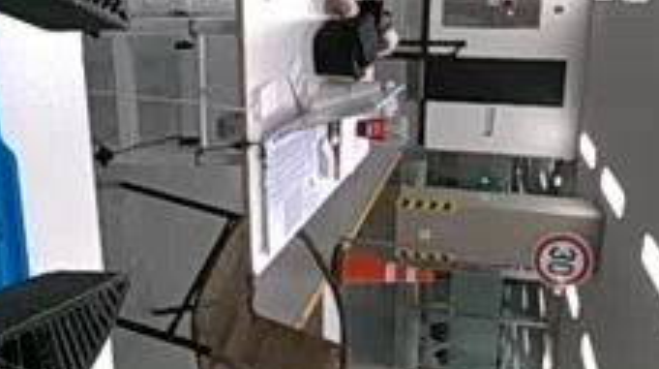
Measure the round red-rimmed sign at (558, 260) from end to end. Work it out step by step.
True size ≈ 45.1 cm
Edge pixels: (535, 260), (593, 260)
Apparent size = 593 − 535 = 58 px
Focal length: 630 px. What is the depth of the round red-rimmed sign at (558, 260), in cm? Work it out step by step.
Distance = focal length × true size ÷ apparent size = 630 × 45.1 ÷ 58 = 489.9 cm
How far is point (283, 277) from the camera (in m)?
4.03
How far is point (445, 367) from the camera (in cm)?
1002.9
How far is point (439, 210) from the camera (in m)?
8.56
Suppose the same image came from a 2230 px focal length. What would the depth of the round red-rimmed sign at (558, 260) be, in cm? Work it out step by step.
Distance = focal length × true size ÷ apparent size = 2230 × 45.1 ÷ 58 = 1734.0 cm
